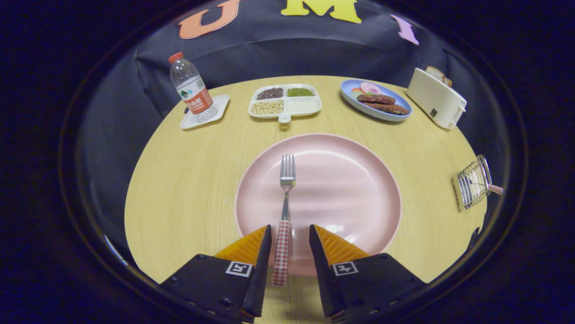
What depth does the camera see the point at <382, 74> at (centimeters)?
46.5 centimeters.
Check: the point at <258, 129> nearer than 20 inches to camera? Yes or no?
Yes.
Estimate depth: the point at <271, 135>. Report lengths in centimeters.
25.9 centimeters.
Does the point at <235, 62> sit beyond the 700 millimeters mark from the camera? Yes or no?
No.
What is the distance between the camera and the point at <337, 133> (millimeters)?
256 millimeters.
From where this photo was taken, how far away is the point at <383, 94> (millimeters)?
331 millimeters.
